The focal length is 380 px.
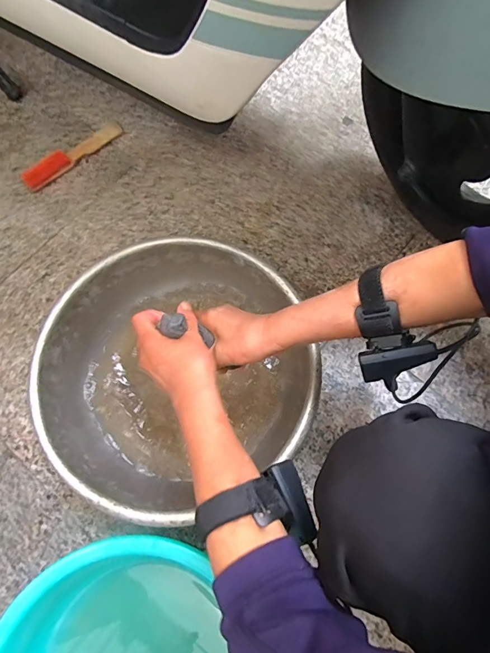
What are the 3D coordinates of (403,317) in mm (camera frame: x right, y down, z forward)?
(136, -8, 325)

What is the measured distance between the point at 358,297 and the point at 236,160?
501mm

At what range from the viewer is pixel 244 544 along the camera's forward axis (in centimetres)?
27.5

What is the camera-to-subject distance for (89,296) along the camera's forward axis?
1.771 ft

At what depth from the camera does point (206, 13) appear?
0.330 meters

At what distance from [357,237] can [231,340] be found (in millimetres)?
397

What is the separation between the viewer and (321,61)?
79.8 cm

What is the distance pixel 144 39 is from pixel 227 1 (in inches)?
5.20

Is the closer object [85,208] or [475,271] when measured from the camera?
[475,271]

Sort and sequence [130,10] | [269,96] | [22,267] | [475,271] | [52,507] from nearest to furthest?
[475,271] → [130,10] → [52,507] → [22,267] → [269,96]

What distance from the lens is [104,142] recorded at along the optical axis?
0.731m

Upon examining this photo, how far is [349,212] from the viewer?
0.691 meters

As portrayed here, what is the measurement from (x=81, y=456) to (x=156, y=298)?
256mm

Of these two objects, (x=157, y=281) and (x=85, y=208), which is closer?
(x=157, y=281)

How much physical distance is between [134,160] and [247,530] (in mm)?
687

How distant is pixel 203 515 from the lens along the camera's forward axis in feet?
0.949

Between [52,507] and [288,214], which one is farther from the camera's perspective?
[288,214]

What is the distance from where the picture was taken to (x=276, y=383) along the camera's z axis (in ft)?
1.893

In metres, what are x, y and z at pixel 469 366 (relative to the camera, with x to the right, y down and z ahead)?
(0.362, 0.065, 0.608)

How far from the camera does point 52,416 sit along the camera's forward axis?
487 mm

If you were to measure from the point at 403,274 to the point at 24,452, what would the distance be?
588 millimetres

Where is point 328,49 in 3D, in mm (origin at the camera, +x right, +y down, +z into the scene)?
(178, -589, 801)

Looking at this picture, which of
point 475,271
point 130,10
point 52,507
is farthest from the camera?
point 52,507
